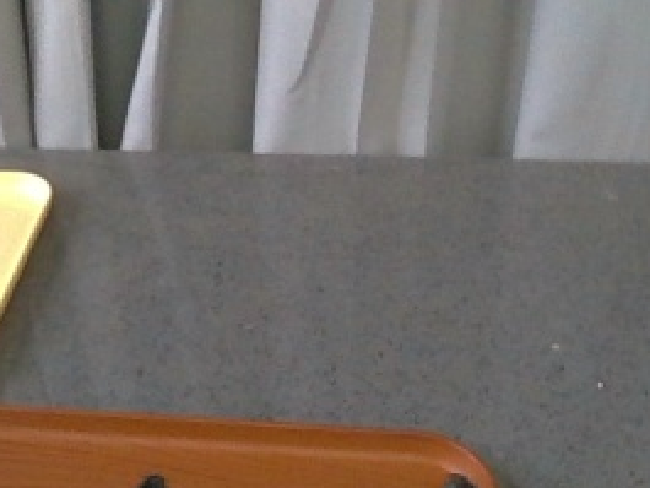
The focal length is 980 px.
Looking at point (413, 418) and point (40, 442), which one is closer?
point (40, 442)

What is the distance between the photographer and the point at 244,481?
42.6 centimetres

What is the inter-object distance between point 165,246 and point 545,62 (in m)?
0.276

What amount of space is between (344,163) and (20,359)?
0.289m

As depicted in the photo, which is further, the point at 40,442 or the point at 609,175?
the point at 609,175

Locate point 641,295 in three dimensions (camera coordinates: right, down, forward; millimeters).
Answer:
(176, 29, 568)

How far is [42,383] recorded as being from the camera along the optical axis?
476 mm

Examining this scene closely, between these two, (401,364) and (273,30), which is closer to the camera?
(401,364)

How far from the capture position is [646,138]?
2.217 feet

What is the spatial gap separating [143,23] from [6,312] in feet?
0.796

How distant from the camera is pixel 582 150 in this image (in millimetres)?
687

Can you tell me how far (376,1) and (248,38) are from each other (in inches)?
3.85

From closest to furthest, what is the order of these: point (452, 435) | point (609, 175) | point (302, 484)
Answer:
point (302, 484), point (452, 435), point (609, 175)

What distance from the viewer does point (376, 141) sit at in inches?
27.39

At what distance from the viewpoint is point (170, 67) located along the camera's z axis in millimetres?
679

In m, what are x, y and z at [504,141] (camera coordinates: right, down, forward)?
(0.125, -0.072, 0.710)

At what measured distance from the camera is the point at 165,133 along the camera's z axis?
2.319 ft

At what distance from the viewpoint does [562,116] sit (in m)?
0.673

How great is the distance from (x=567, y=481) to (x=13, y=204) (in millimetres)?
387

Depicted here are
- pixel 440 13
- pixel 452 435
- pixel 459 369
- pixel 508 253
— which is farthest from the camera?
pixel 440 13

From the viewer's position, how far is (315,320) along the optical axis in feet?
1.755

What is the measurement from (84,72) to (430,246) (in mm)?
271

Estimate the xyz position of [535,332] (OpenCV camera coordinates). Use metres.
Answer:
(0.111, 0.047, 0.533)
